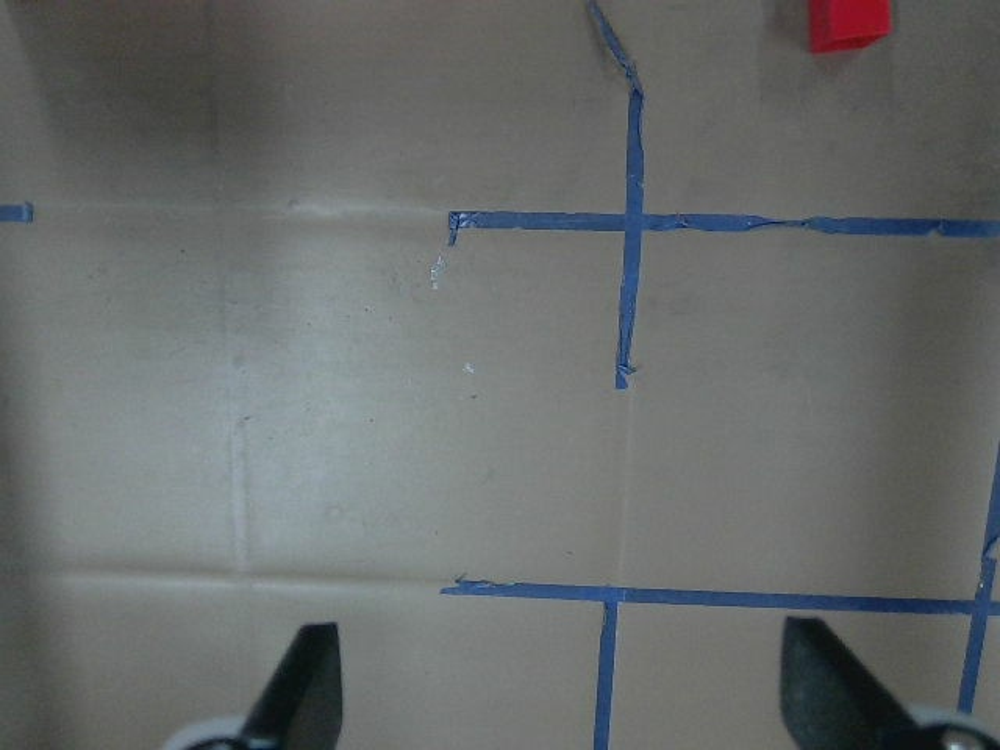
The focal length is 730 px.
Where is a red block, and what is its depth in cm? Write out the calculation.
Position in the image: (841, 24)
Edge pixels: (810, 26), (891, 26)
Apparent size = 891 − 810 = 81 px
Physical size ≈ 4.2 cm
Depth = focal length × physical size / apparent size = 730 × 4.2 / 81 = 37.9 cm
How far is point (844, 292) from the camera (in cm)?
43.7
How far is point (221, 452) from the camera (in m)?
0.475
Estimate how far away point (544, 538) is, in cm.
47.5
